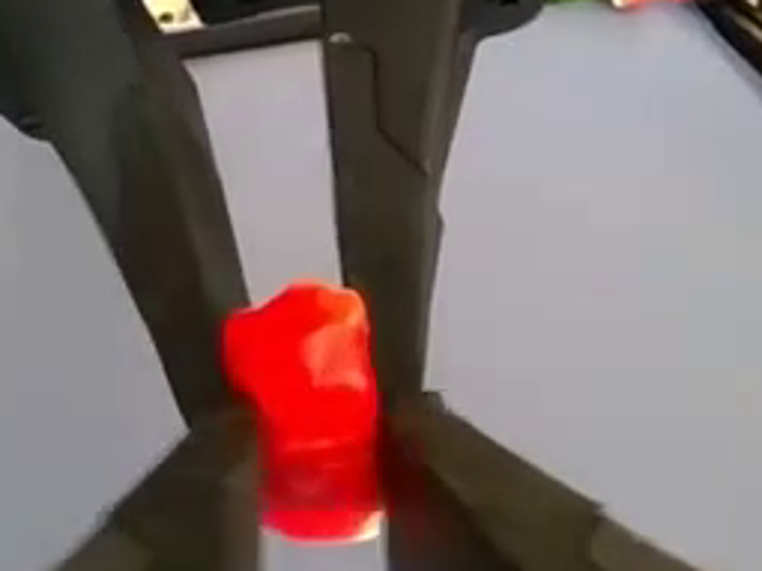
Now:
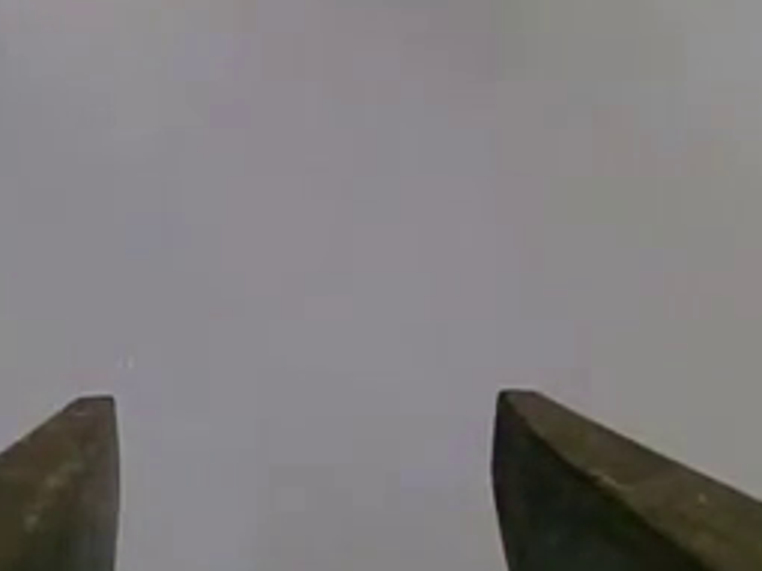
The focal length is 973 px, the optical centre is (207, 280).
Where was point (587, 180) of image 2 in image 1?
out of view
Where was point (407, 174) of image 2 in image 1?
out of view
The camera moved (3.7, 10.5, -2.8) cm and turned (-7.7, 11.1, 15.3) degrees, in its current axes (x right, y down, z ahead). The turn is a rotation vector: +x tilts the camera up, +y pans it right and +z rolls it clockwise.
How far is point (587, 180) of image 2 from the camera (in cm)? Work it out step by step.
Same point in image 1: out of view, so can't triangulate
Depth ≈ 34.4 cm
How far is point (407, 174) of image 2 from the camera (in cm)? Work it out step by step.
Same point in image 1: out of view, so can't triangulate
Depth ≈ 35.4 cm
